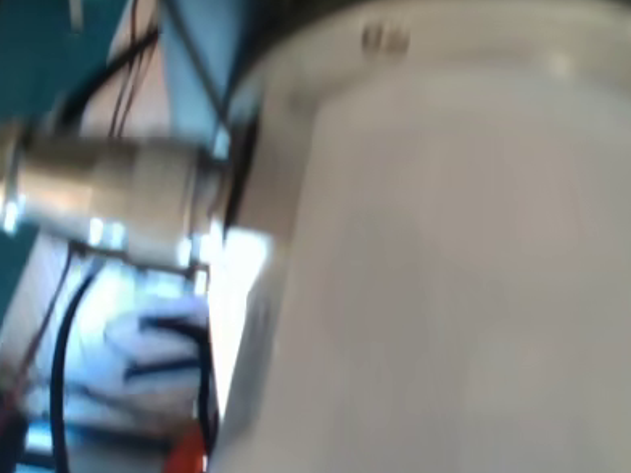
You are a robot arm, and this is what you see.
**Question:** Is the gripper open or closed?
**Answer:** can't tell, no jaws clearly visible

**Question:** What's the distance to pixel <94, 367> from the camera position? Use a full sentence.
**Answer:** Seen from the camera, pixel <94, 367> lies at a depth of 2.470 metres.

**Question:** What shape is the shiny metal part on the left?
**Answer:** roughly cylindrical

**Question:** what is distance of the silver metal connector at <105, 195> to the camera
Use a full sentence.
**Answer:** From the lens, the silver metal connector at <105, 195> is about 0.191 metres away.

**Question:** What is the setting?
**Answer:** It is a blurry close-up of equipment with dark cables, and the wider setting is unclear.

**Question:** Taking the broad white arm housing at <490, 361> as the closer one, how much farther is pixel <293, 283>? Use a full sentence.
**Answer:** From the viewpoint, pixel <293, 283> is farther than the broad white arm housing at <490, 361> by approximately 0.024 metres.

